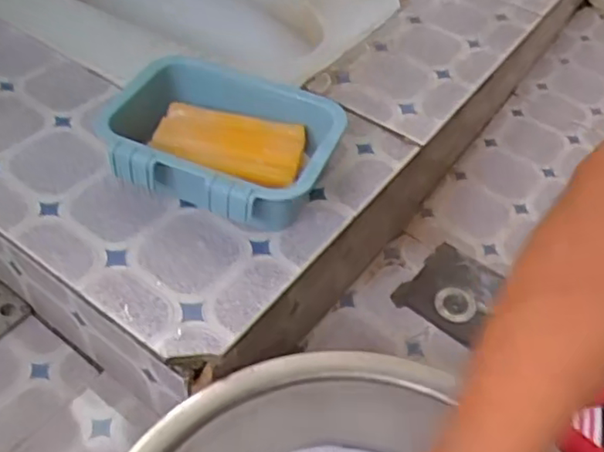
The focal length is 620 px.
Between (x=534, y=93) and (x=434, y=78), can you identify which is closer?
(x=434, y=78)

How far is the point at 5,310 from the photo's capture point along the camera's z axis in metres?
0.531

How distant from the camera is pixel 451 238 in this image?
0.640 m

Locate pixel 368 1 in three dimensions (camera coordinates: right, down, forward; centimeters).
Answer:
(8.1, -27.1, 74.7)

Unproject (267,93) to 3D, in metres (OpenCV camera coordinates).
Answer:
(-0.029, -0.111, 0.519)

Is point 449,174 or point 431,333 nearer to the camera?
point 431,333

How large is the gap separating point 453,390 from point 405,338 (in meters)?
0.128

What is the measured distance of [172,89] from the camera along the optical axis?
521mm

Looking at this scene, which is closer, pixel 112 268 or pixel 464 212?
pixel 112 268

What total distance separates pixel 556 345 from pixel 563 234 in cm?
5.6

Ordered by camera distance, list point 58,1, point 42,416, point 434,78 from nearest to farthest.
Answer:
point 42,416 < point 434,78 < point 58,1

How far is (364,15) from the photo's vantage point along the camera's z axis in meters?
0.730

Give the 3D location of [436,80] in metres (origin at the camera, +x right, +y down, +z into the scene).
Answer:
(0.139, -0.151, 0.639)

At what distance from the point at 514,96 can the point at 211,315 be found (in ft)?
1.794

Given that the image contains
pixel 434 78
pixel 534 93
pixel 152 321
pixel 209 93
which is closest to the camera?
pixel 152 321

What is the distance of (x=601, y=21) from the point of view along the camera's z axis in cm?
92.1

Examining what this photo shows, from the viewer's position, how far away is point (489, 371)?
0.301 meters

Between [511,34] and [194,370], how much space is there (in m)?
0.529

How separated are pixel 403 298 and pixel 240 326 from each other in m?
0.216

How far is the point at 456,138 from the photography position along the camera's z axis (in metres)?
0.667

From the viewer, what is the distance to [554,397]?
29.5 cm

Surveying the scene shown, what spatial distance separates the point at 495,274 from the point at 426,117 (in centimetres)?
16.9

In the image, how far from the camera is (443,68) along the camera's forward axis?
2.130 ft
